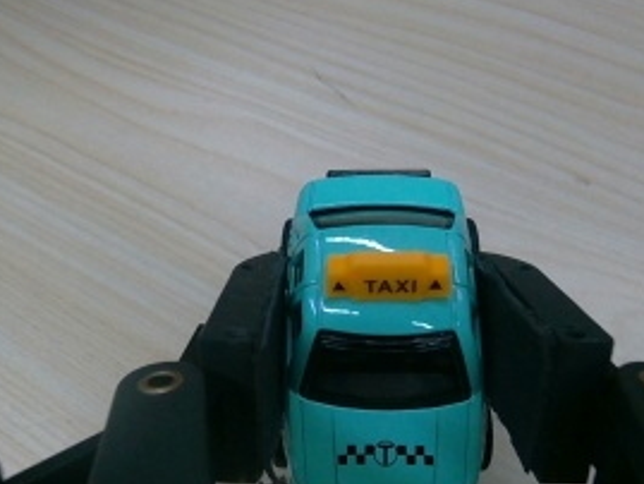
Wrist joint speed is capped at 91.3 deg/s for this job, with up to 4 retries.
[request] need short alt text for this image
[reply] Toy taxi between gripper fingers
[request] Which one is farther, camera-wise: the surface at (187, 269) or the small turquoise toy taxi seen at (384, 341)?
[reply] My answer is the surface at (187, 269).
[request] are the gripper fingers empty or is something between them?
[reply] Something between them
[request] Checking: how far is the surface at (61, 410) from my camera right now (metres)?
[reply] It's roughly 0.140 m from the lens.
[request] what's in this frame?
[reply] A turquoise toy taxi with an orange roof sign sits between two black gripper fingers, over a pale wood-grain surface.
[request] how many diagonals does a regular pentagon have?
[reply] A regular pentagon has five diagonals.
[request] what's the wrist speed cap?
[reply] 91.3 deg/s
